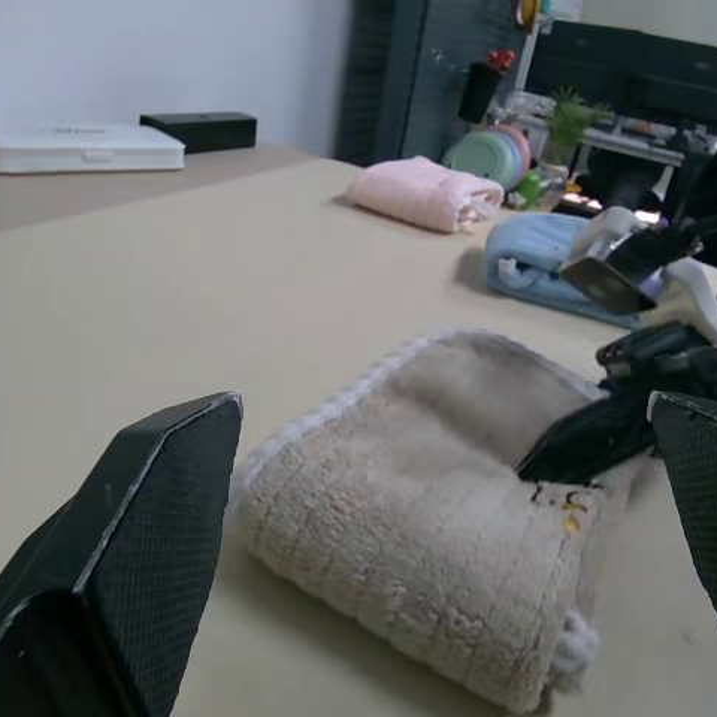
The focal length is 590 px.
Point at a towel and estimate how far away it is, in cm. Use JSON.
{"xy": [421, 508], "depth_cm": 19.2}
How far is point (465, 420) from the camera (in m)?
0.256
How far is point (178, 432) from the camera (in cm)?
7.7
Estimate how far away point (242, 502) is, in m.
0.190
